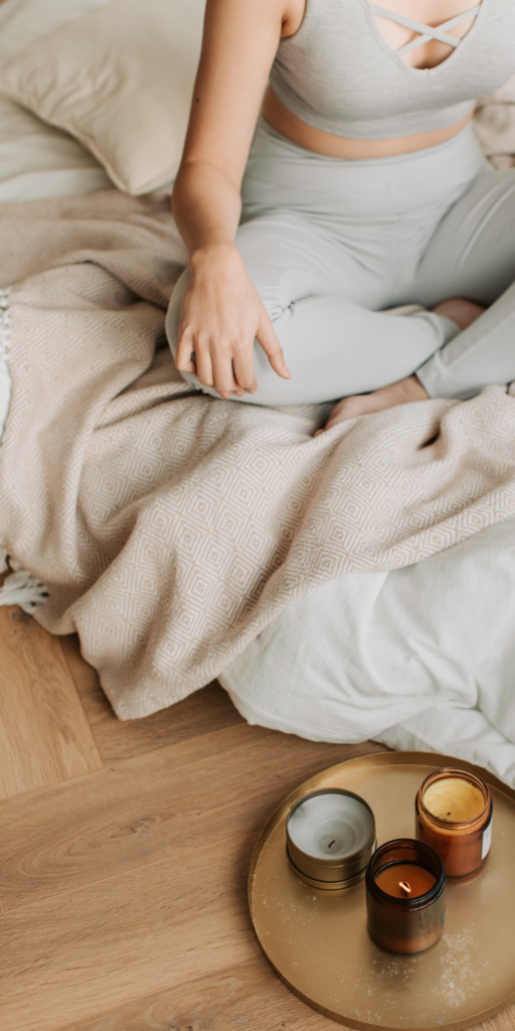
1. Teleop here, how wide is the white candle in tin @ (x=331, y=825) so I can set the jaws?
7.4 cm.
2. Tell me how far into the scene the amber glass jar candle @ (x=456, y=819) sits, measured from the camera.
92.5 cm.
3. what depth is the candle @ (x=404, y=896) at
88.3 cm.
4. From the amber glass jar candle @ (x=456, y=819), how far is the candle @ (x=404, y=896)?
8.1 cm.
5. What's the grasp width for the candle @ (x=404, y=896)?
6.2 cm.
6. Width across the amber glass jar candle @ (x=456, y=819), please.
6.4 cm.
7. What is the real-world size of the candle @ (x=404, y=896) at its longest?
9.1 cm.
